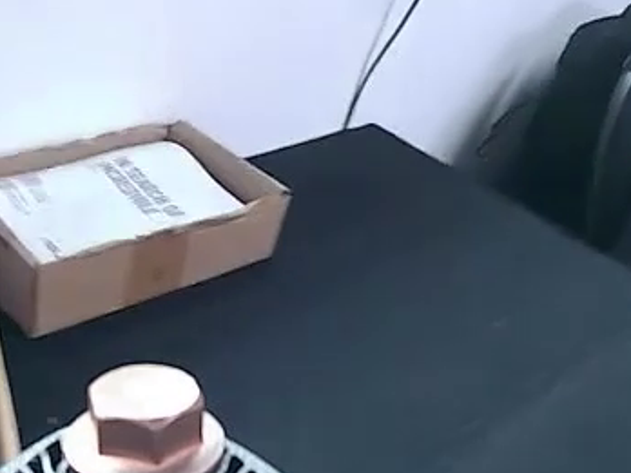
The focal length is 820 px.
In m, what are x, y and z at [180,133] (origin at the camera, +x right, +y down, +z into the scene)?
(-0.102, -0.078, 0.622)

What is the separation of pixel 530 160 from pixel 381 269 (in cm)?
46.3

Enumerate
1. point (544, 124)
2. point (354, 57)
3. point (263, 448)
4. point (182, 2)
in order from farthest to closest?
point (544, 124), point (354, 57), point (182, 2), point (263, 448)

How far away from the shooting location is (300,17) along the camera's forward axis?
68.0 cm

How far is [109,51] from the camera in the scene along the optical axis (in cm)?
54.2

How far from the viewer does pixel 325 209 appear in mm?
679

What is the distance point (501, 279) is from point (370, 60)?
0.253 metres

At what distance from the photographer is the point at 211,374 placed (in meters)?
0.472

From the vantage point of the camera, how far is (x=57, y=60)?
51.1 centimetres

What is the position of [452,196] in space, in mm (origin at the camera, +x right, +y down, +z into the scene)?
(120, -34, 760)

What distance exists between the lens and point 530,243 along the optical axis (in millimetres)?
722

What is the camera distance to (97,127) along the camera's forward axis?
56.7 centimetres

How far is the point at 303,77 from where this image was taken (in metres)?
0.726

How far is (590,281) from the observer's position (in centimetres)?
69.2

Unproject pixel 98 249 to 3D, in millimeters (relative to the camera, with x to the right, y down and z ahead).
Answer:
(-121, 7, 453)

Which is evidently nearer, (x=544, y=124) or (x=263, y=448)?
(x=263, y=448)

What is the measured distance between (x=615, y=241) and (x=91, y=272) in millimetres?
654

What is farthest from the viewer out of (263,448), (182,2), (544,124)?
(544,124)

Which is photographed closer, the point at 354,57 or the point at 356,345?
the point at 356,345

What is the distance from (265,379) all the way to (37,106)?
0.743 ft

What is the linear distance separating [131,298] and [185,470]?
0.397 meters

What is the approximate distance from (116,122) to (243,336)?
7.30 inches
